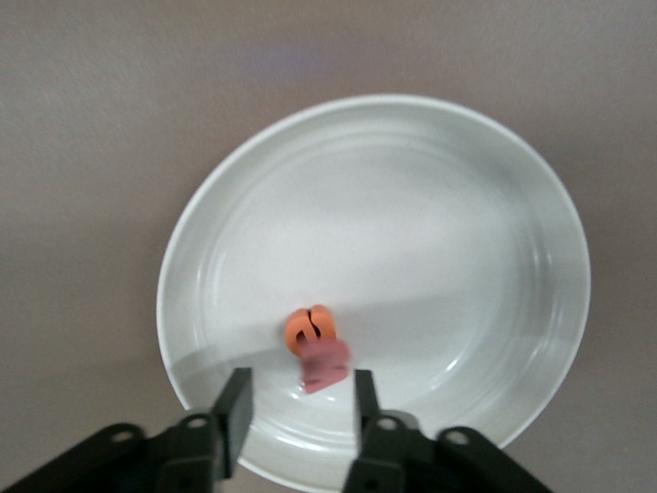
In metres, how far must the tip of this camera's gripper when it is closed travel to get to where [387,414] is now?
0.051

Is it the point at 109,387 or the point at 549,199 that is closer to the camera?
the point at 549,199

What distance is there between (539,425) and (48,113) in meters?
0.301

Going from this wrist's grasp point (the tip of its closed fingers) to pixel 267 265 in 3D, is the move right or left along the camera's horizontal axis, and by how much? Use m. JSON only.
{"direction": "left", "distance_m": 0.019}

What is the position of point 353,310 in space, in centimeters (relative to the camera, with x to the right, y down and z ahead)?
(1.1, 3.1, 19.9)

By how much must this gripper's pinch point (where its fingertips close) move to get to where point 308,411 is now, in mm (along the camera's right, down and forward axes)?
(-1, 27, 48)

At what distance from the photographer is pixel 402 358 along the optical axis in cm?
20.9

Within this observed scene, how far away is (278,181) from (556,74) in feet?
0.448

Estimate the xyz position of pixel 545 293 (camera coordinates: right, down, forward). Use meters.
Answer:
(0.105, 0.022, 0.194)

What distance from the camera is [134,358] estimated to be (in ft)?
0.661

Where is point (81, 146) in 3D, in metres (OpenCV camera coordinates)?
(-0.109, -0.044, 0.172)

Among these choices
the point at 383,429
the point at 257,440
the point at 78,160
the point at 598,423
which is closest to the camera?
the point at 383,429

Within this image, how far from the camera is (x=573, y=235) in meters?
0.177

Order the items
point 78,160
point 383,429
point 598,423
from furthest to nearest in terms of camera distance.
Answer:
1. point 598,423
2. point 78,160
3. point 383,429

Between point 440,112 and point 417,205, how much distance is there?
0.144 ft

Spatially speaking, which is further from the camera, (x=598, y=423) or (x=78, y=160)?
(x=598, y=423)

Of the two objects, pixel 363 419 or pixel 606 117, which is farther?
pixel 606 117

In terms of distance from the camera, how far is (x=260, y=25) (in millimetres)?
165

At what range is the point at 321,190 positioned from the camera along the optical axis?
0.179 m

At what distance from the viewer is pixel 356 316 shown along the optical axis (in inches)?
7.88

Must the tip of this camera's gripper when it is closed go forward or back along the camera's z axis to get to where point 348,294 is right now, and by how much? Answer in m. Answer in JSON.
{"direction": "forward", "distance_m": 0.032}

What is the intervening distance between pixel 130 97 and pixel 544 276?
8.11 inches

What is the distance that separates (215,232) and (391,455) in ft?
0.378

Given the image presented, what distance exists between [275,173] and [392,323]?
0.095 meters

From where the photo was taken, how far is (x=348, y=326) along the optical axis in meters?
0.201

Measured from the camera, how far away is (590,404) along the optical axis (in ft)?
0.764

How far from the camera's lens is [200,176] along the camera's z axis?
180 mm
